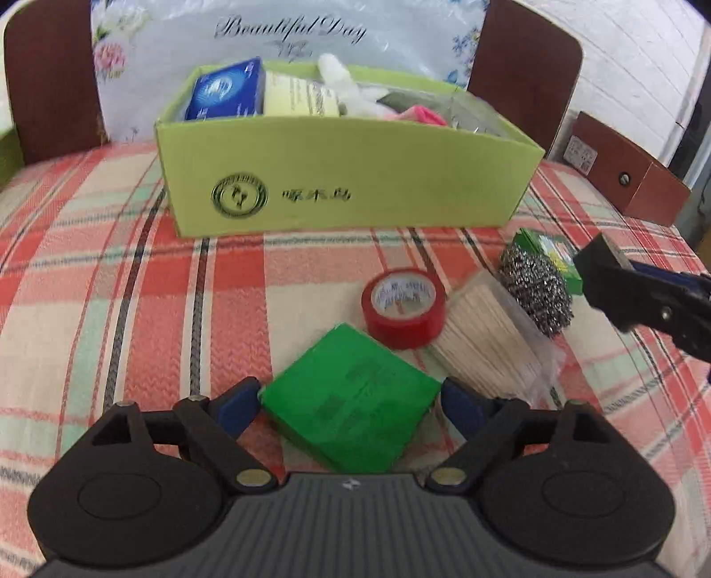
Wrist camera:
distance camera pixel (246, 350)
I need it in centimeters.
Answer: It's roughly 16 centimeters from the lens.
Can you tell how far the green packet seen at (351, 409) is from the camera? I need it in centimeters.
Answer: Its depth is about 13 centimeters.
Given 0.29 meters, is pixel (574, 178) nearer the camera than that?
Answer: No
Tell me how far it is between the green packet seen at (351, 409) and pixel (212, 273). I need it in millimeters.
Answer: They're about 125 millimeters apart.
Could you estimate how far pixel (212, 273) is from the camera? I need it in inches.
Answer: Somewhere near 8 inches.
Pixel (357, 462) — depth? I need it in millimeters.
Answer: Maybe 112 millimeters.
